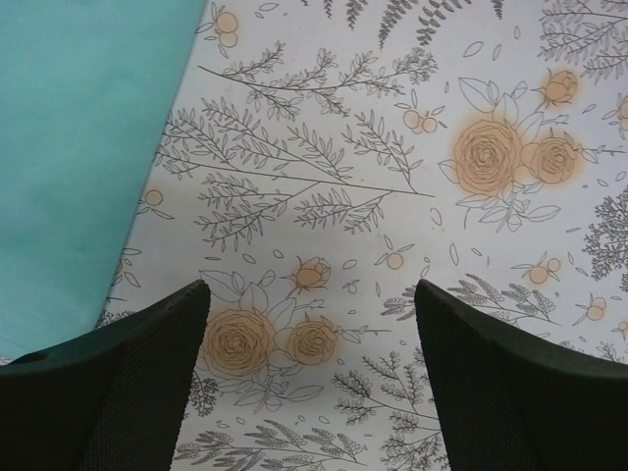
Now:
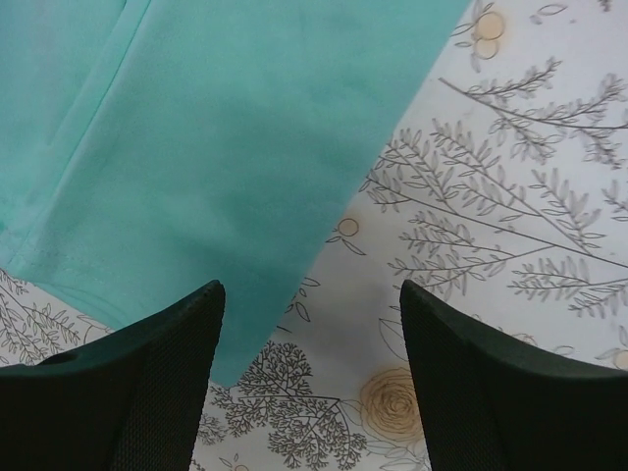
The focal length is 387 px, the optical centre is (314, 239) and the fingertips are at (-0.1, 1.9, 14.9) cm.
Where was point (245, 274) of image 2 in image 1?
[66, 254]
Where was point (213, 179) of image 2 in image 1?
[16, 174]
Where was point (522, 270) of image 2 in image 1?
[301, 206]
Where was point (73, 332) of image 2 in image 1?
out of view
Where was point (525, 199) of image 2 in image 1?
[288, 150]
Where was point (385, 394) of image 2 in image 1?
[221, 336]
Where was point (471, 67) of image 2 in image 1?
[221, 54]
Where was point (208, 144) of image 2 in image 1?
[4, 144]
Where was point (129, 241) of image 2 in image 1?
out of view
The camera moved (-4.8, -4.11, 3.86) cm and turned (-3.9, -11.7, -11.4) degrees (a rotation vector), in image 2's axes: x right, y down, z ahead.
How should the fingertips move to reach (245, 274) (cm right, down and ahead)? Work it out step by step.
Match in image 1: (66, 254)
Lens distortion: small
With the camera's turn undone = (66, 254) rotated by (3.9, 11.7, 11.4) degrees = (169, 190)
Disparity in y = 190 - 274 = -84 px
Pixels from centre = 190 - 239 = -49 px
Depth = (focal length * move down - pixels from centre * move ahead) / disparity = (387 * (-4.11) - (-49) * 3.86) / (-84) = (-1590.57 - (-189.14)) / (-84) = -1401.43 / (-84) = 16.7 cm
Right of the camera = (x - centre x) * depth / focal length = (245 - 314) * 16.7 / 387 = -3.0 cm
Down from the camera = (y - centre y) * depth / focal length = (274 - 239) * 16.7 / 387 = 1.5 cm
From the fingertips = (right, down, depth) - fingertips = (-3.0, 1.5, 16.7) - (-0.1, 1.9, 14.9) = (-2.9, -0.4, 1.8) cm
Would closing now pinch that exact spot? maybe
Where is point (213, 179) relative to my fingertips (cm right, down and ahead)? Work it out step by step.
Match in image 1: (16, 174)
Lens distortion: small
With the camera's turn undone = (16, 174) rotated by (3.9, 11.7, 11.4) degrees = (140, 111)
Disparity in x = 140 - 213 = -73 px
Pixels from centre = 140 - 314 = -174 px
Depth = (focal length * move right - pixels from centre * move ahead) / disparity = (387 * (-4.8) - (-174) * 3.86) / (-73) = (-1857.6 - (-671.64)) / (-73) = -1185.96 / (-73) = 16.2 cm
Right of the camera = (x - centre x) * depth / focal length = (213 - 314) * 16.2 / 387 = -4.2 cm
Down from the camera = (y - centre y) * depth / focal length = (179 - 239) * 16.2 / 387 = -2.5 cm
From the fingertips = (right, down, depth) - fingertips = (-4.2, -2.5, 16.2) - (-0.1, 1.9, 14.9) = (-4.1, -4.4, 1.3) cm
Would closing now pinch that exact spot? no
